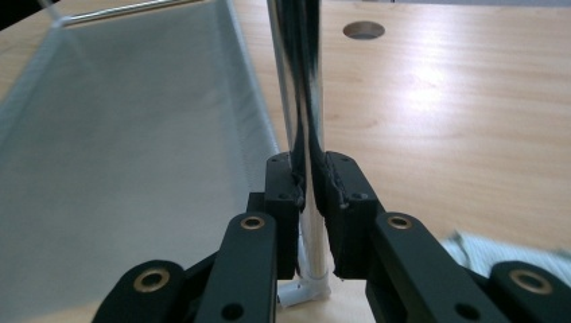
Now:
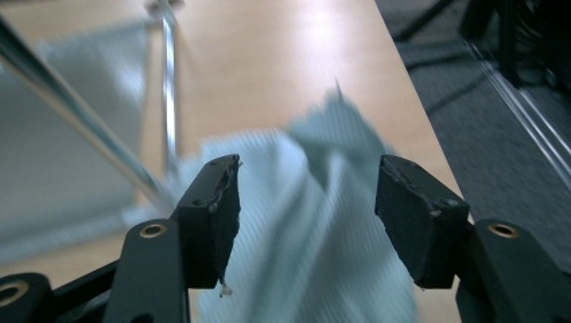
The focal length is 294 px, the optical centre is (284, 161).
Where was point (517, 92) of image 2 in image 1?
out of view
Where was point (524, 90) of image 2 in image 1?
out of view
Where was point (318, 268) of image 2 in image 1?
out of view
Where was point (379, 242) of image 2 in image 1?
out of view
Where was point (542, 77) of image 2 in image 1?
out of view
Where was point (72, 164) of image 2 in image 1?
hidden
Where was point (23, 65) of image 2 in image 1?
moved
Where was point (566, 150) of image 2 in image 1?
out of view
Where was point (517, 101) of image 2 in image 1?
out of view
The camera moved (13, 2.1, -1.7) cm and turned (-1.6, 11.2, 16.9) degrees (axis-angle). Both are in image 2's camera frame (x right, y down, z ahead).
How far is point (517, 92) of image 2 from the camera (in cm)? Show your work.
Same point in image 1: out of view, so can't triangulate
Depth: about 112.7 cm
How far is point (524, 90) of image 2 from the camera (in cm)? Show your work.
Same point in image 1: out of view, so can't triangulate
Depth: about 112.6 cm
